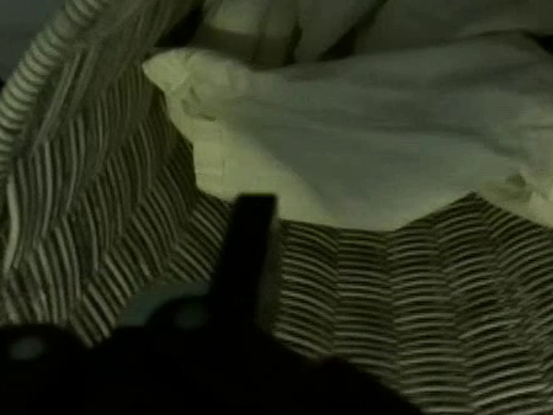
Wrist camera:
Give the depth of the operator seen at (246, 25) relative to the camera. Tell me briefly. The camera can't see the operator from here.
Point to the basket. (415, 310)
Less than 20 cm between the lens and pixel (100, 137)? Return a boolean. false
